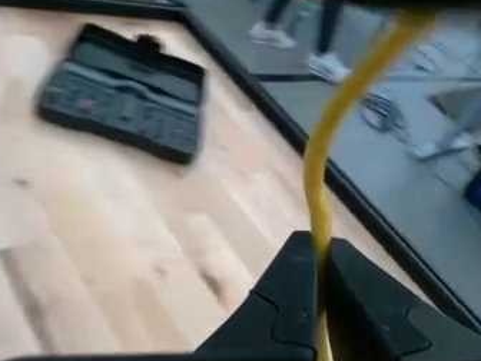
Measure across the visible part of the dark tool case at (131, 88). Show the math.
Actual size ≈ 15.1 cm
Edges: (58, 65), (201, 111)
Size in pixels = √((201 − 58)² + (111 − 65)²) = 150 px
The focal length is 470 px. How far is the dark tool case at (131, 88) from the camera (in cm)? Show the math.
Distance = focal length × actual size ÷ size in pixels = 470 × 15.1 ÷ 150 = 47.3 cm
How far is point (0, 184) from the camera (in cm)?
36.0
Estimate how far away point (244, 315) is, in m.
0.068
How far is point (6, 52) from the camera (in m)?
0.474
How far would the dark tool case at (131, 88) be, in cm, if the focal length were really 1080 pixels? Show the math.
Distance = focal length × actual size ÷ size in pixels = 1080 × 15.1 ÷ 150 = 108.7 cm
